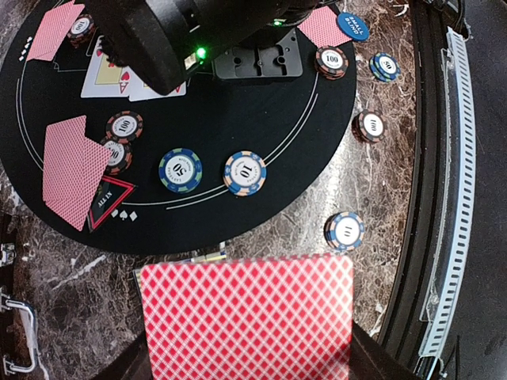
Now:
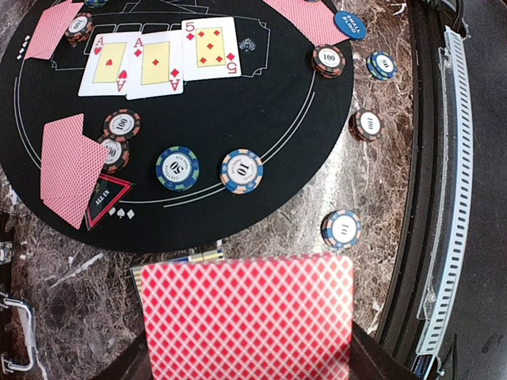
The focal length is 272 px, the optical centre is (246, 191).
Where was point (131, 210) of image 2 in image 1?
[133, 213]
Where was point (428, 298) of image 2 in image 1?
[431, 300]
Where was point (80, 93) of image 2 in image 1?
[82, 95]
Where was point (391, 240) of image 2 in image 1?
[394, 242]
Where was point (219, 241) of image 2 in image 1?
[222, 243]
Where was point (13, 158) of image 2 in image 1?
[16, 160]
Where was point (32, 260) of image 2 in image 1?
[35, 261]
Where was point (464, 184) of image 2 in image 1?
[467, 186]
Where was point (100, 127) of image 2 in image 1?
[102, 128]
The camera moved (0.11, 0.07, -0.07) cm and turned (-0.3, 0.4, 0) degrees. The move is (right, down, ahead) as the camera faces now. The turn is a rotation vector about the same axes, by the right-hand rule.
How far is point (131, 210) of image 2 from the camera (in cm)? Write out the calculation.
Same point in image 1: (133, 213)
Lens distortion: too large to triangulate
Depth by eye ~ 25.3 cm
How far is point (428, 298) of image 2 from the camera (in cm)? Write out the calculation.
Same point in image 1: (431, 300)
Lens distortion: too large to triangulate
Depth by eye ~ 27.6 cm
